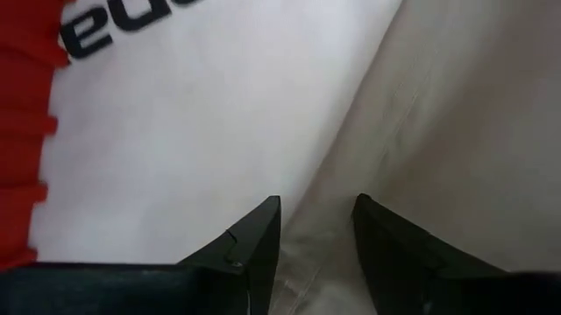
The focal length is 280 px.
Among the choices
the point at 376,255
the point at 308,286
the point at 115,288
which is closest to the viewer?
the point at 115,288

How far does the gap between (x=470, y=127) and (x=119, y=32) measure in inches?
6.25

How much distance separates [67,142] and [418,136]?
0.518 ft

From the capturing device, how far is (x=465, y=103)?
0.366ft

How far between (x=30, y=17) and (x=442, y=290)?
174 millimetres

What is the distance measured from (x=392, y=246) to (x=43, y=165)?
0.513 ft

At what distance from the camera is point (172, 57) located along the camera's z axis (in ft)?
0.421

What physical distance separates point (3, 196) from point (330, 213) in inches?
5.35

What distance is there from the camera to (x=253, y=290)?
64mm

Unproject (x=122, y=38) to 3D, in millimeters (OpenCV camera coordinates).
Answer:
(-75, -57, 131)

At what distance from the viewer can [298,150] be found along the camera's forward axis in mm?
121

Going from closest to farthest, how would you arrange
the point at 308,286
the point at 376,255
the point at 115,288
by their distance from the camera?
1. the point at 115,288
2. the point at 376,255
3. the point at 308,286

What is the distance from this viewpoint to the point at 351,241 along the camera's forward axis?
0.116 metres

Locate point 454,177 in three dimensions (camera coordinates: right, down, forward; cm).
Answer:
(6.8, 0.6, 11.1)

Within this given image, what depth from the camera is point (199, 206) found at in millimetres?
125

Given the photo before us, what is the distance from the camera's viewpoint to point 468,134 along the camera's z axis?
111mm

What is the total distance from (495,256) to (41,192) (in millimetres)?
197

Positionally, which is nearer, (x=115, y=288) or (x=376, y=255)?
(x=115, y=288)

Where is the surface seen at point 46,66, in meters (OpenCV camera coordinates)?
(-0.110, -0.044, 0.130)

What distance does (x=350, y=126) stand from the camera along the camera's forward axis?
0.118m

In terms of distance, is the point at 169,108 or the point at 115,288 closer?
the point at 115,288

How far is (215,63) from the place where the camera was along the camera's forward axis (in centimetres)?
12.6

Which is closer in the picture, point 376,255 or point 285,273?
point 376,255
